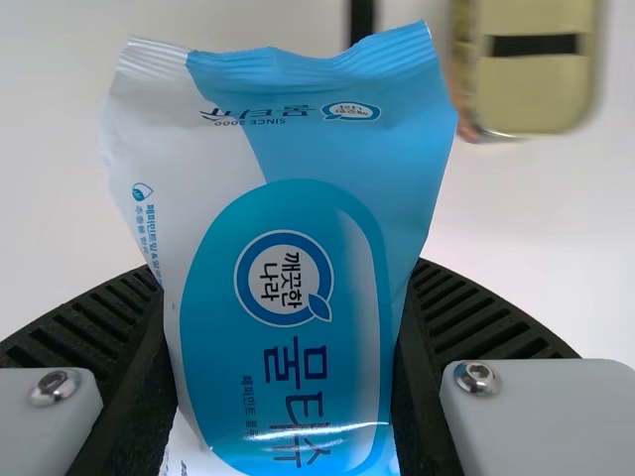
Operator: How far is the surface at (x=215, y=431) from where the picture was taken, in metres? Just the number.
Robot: 0.085
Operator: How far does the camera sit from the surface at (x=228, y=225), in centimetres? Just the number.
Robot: 7.8
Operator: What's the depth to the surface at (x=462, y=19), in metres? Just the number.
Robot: 0.193
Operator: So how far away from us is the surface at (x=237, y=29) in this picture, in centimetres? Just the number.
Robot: 23.4
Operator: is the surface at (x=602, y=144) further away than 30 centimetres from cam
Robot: no
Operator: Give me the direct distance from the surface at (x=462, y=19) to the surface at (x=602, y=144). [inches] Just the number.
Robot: 4.4
